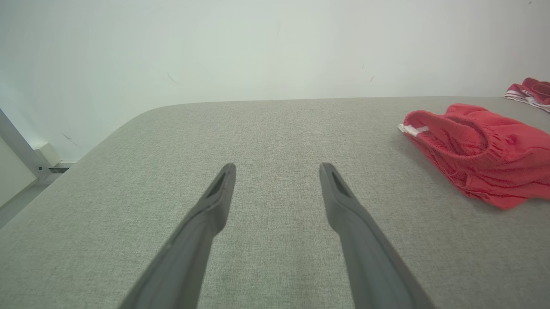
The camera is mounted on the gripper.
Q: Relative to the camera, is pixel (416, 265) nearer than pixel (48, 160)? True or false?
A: True
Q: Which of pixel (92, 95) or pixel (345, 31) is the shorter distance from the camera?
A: Pixel (345, 31)
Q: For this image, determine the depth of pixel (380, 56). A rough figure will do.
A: 58 centimetres
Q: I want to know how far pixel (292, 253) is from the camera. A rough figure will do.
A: 18 centimetres
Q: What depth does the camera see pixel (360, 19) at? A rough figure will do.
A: 53 centimetres
